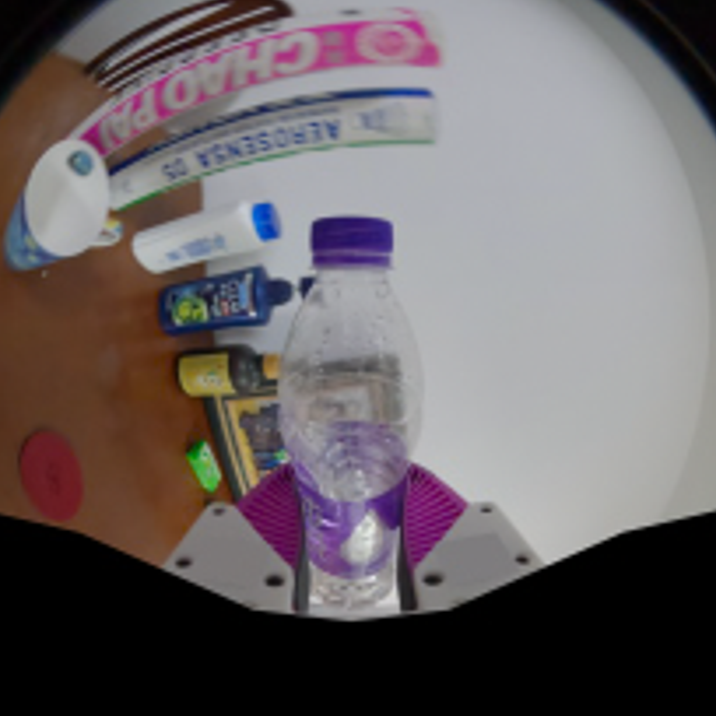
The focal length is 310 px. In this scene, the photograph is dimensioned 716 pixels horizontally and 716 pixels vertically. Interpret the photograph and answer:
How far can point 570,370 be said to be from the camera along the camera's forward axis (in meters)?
0.56

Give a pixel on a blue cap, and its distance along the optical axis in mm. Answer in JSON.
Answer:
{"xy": [268, 222], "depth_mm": 318}

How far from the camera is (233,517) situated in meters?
0.09

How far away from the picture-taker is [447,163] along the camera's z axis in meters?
0.47

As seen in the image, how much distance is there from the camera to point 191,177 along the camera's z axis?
0.24 meters

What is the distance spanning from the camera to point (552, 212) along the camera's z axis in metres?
0.48

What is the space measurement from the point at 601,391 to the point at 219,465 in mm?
860

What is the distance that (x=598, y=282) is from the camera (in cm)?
50.6

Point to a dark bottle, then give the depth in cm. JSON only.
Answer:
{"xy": [226, 300], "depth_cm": 35.9}

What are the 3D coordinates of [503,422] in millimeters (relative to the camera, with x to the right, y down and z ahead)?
(311, 142, 594)

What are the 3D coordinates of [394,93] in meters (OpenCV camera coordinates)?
(0.036, -0.241, 0.199)

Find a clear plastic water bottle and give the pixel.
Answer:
(345,408)

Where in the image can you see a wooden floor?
(12,373)

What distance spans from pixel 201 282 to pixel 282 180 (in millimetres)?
263

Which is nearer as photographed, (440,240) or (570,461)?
(440,240)

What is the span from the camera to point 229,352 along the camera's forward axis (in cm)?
40.3

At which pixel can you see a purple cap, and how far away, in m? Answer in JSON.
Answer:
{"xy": [352, 243], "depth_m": 0.094}

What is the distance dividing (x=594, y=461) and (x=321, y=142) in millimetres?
925

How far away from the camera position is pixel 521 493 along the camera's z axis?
25.13 inches

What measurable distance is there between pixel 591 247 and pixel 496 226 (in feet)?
0.83

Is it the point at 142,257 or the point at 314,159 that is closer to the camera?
the point at 142,257

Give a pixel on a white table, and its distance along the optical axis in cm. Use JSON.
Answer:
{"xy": [573, 268], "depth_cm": 50.5}

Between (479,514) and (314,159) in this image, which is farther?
(314,159)
